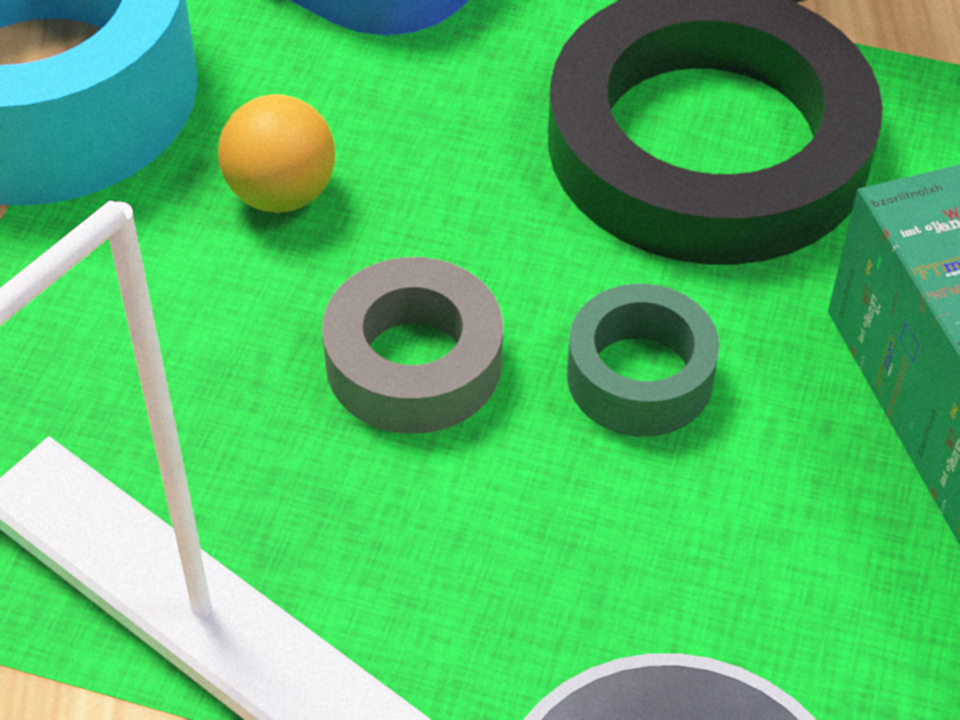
estimated 3D distance, pixel (379, 406) to the ball at pixel (277, 153) (meters) = 0.10
pixel (396, 345) z-depth (meters) = 0.62
pixel (15, 364) depth value (meters) = 0.61
depth gap the ball at pixel (277, 153) vs pixel (143, 373) (meters) = 0.17
real distance pixel (156, 260) to pixel (15, 364) (meters) = 0.06
pixel (503, 607) range from camera (meters) = 0.56
distance camera to pixel (394, 279) (meters) = 0.61
